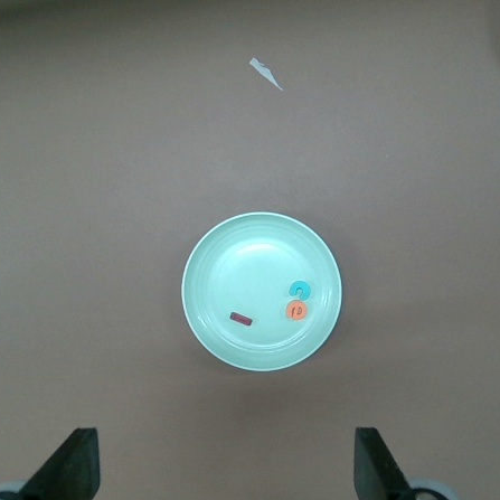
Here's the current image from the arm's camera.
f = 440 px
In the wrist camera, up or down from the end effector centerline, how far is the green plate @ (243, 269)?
3.3 centimetres up
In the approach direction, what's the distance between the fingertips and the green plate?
39.5 centimetres
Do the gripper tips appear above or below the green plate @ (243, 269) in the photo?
below
